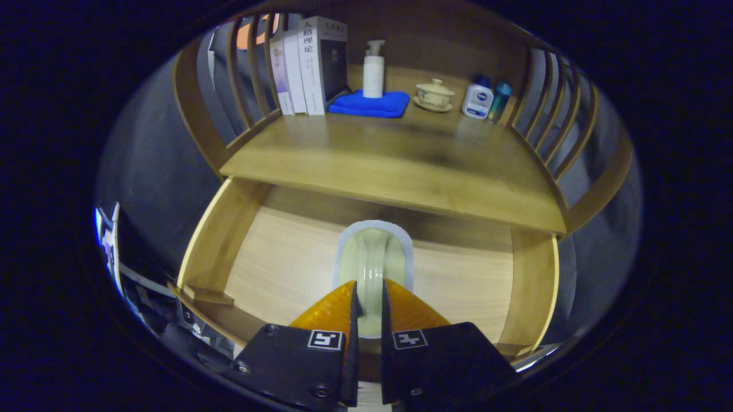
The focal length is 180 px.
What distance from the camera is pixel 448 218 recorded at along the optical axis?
0.985 feet

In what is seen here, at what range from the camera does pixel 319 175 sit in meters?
0.196

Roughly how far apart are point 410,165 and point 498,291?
10.47 inches

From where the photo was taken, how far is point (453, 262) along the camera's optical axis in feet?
0.827

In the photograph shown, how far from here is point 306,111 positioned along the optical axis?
29.6cm

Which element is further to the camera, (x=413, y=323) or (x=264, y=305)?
(x=264, y=305)

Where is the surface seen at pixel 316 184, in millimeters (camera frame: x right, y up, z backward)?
(-58, 29, -188)

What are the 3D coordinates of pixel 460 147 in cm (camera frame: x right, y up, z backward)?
(13.2, 10.4, -23.8)

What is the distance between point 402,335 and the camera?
0.062 metres

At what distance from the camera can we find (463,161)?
21.7 centimetres

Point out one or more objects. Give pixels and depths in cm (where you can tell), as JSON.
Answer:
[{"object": "drawer", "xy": [217, 241], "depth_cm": 20.6}, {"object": "slim teal bottle", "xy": [500, 100], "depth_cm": 26.7}, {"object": "countertop", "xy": [401, 166], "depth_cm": 20.6}, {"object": "blue cap", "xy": [482, 81]}, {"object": "folded blue cloth", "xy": [370, 105], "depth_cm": 28.5}, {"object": "saucer", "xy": [434, 107], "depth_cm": 30.5}]

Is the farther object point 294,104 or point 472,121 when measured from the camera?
point 472,121

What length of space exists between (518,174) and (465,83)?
10.90 inches

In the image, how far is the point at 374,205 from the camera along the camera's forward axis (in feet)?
1.041

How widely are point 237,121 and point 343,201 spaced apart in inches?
38.73

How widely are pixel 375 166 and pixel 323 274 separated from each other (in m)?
0.185

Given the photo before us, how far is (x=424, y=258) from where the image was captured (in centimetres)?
25.9

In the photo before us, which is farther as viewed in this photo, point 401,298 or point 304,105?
point 304,105
